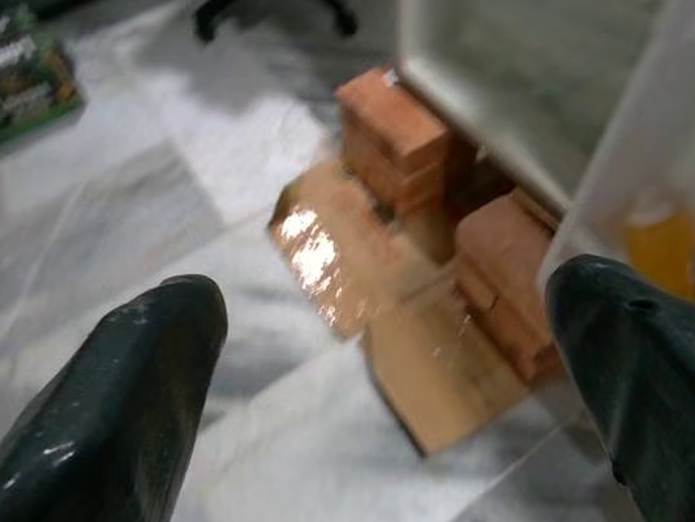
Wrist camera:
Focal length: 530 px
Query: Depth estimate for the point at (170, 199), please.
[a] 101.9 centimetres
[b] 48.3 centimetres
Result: a
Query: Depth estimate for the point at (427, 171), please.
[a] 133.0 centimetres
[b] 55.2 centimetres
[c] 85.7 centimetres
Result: c
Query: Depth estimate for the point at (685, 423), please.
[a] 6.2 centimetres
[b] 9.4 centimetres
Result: a
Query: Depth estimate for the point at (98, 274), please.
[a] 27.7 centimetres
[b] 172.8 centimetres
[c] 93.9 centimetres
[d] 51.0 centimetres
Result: c
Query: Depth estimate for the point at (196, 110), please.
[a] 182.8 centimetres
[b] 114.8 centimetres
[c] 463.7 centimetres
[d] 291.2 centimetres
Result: b
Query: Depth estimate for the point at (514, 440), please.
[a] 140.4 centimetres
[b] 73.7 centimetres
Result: b
